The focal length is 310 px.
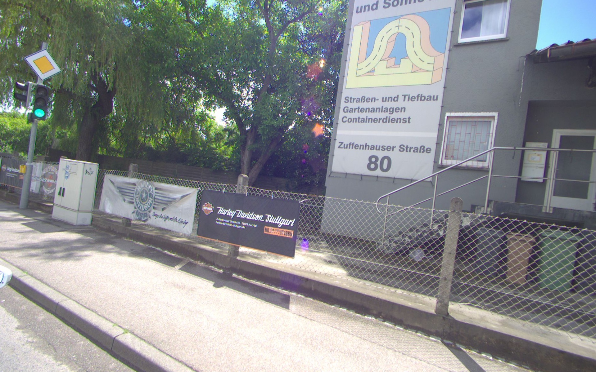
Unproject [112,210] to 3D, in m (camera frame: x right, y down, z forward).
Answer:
(-4.02, 0.32, 6.59)

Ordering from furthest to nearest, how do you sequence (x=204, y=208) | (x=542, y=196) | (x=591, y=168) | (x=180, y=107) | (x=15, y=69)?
(x=180, y=107) → (x=15, y=69) → (x=591, y=168) → (x=542, y=196) → (x=204, y=208)

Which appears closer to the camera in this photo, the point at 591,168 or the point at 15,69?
the point at 591,168

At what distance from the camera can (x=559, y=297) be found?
17.2 ft

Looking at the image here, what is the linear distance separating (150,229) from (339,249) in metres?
4.38

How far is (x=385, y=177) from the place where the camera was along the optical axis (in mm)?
9019

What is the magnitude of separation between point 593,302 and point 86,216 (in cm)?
987

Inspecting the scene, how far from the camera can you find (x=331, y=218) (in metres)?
9.74

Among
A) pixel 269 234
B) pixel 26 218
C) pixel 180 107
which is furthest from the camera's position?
pixel 180 107

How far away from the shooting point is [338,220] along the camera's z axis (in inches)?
378

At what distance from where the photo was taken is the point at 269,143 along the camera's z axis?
16366 mm

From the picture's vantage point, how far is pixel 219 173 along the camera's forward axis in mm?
18250

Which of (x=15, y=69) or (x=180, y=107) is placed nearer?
(x=15, y=69)

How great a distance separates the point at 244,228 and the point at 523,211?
5.39m

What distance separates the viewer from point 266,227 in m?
4.61

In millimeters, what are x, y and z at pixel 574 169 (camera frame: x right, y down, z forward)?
(7611, -671, 8480)

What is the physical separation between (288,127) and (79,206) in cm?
1088

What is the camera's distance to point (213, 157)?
17.5 m

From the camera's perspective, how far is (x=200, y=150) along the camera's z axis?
60.6 feet

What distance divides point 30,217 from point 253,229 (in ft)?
20.1

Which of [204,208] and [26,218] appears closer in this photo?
[204,208]

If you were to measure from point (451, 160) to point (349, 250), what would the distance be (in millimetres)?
3853

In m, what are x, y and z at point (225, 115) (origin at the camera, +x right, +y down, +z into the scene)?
(-3.94, -4.05, 16.44)
